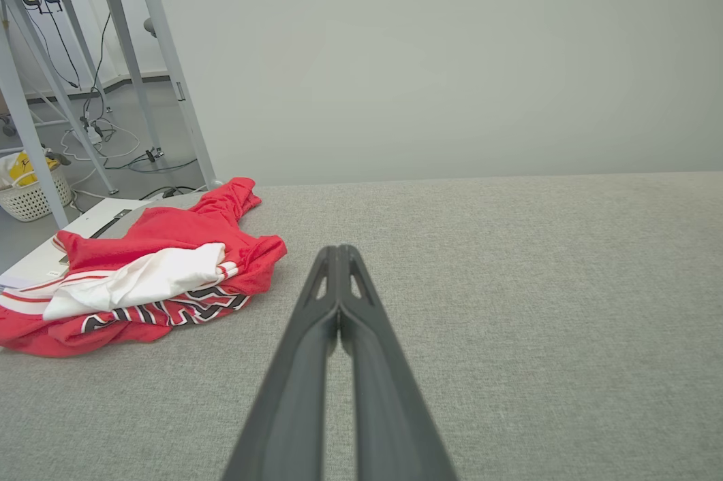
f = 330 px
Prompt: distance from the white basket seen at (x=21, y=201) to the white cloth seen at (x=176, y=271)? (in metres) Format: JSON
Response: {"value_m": 1.283}

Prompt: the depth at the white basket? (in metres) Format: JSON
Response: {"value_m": 1.119}

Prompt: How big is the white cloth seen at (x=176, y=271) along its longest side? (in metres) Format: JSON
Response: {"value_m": 0.140}

